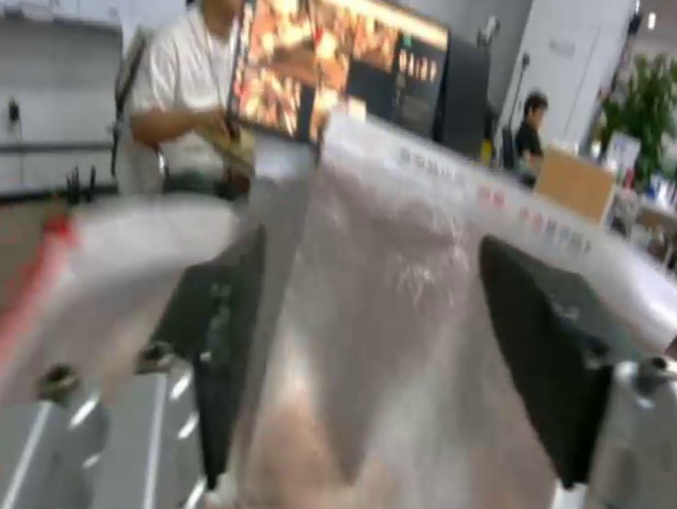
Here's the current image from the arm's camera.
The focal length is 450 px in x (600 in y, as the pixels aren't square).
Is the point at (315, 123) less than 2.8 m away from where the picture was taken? Yep.
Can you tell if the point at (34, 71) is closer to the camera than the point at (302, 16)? Nope.
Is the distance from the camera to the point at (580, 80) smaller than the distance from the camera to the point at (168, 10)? Nope.
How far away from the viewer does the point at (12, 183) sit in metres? 2.46 m.
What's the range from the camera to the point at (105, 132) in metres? 2.82 m.
